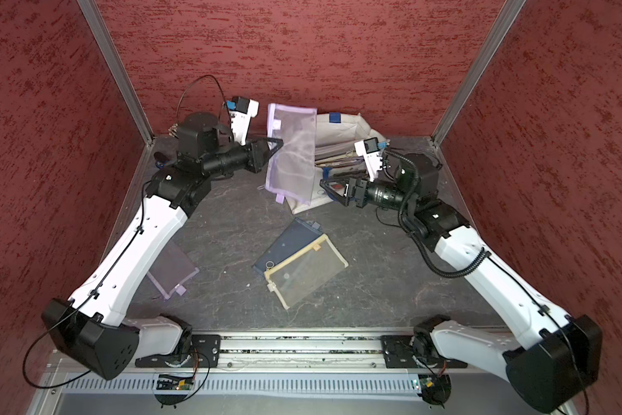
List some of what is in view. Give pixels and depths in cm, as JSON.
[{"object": "blue mesh pouch under stack", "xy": [299, 233], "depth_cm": 96.1}]
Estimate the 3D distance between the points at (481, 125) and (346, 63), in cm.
49.9
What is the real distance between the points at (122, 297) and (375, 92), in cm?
99.3
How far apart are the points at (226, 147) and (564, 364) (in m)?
0.569
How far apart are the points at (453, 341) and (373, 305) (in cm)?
25.8
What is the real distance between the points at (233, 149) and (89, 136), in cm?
55.4
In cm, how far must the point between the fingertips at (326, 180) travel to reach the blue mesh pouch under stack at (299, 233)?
31.4
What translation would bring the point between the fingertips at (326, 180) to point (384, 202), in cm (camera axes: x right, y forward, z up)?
10.8, -8.1, -4.1
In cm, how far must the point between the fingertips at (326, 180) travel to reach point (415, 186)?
21.0
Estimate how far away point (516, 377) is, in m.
0.444
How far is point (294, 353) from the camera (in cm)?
76.9
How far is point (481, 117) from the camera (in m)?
1.018
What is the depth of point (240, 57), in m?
0.987
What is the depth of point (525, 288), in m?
0.443
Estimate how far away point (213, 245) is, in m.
0.947
